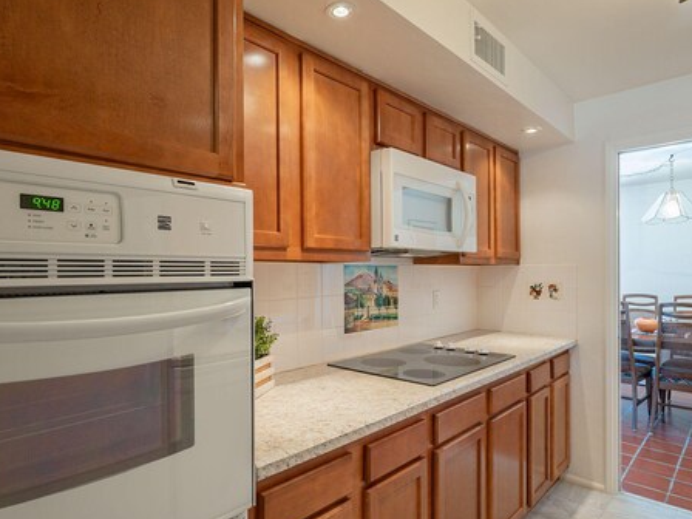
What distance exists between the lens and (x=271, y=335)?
5.30ft

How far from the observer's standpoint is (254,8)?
4.58 ft

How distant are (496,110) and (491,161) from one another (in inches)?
22.0

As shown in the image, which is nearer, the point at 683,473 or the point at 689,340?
the point at 683,473

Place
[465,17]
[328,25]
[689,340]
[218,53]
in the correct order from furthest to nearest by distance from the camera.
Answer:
[689,340] > [465,17] > [328,25] > [218,53]

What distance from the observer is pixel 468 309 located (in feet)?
10.4

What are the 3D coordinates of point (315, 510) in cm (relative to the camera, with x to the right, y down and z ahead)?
(-8, 66, 116)

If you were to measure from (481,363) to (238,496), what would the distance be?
1.42 meters

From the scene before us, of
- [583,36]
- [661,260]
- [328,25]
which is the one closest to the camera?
[328,25]

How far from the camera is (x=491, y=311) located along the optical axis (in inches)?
126

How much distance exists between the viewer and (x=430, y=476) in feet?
5.20

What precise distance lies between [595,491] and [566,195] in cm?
182

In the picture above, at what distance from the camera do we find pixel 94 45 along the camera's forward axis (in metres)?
0.78

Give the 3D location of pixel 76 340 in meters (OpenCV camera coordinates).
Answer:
(-0.43, 0.13, 0.70)

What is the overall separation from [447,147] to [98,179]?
191 cm

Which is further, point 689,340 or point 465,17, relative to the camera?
point 689,340

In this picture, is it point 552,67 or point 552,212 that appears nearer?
point 552,67

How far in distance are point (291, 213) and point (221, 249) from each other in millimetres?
657

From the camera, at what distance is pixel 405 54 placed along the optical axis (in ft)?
5.53

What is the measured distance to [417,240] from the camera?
6.43ft

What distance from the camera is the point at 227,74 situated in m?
0.97

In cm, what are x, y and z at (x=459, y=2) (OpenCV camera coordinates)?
(43, -97, 174)

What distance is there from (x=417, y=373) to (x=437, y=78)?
122 cm
